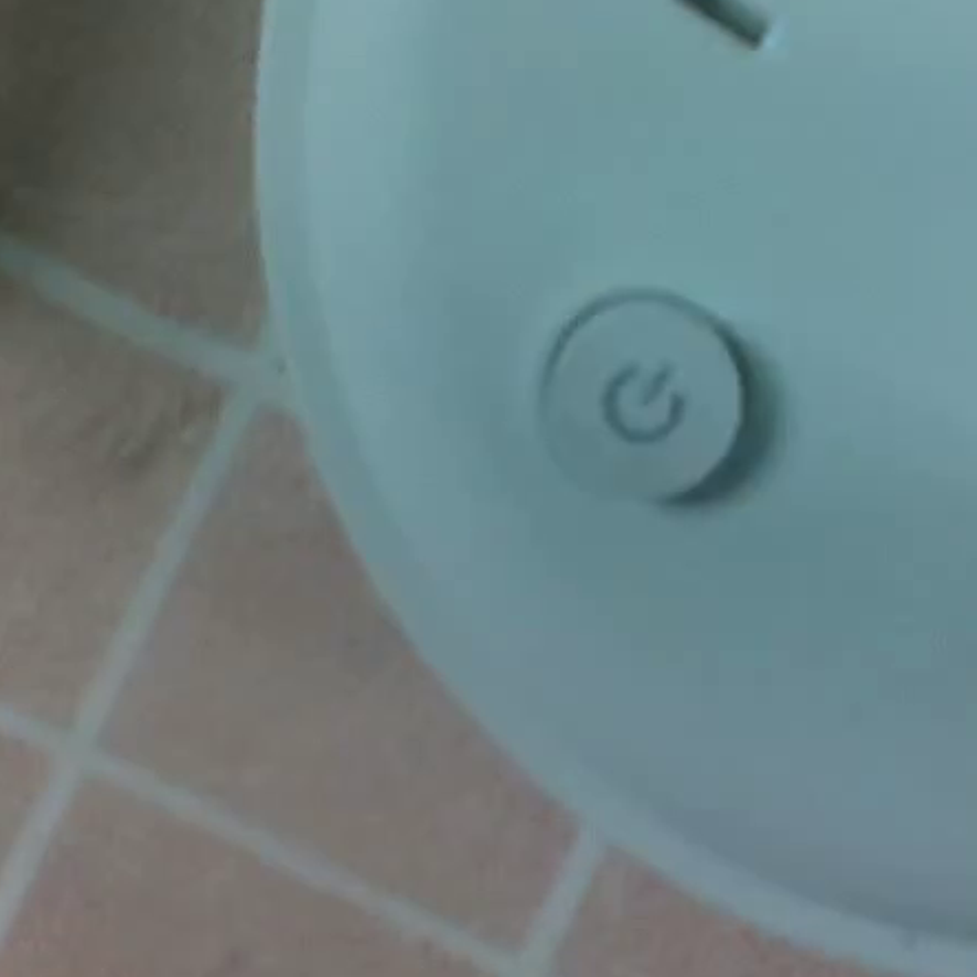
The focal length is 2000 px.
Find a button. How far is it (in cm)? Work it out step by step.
Pixel: (647, 398)
Edge pixels: (541, 398), (744, 398)
Span in the image = 744 - 541 = 203 px
Real span ≈ 1.6 cm
Distance = focal length * real span / span in the image = 2000 * 1.6 / 203 = 15.8 cm
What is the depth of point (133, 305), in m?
0.187
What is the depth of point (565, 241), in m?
0.155
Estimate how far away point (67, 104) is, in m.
0.186
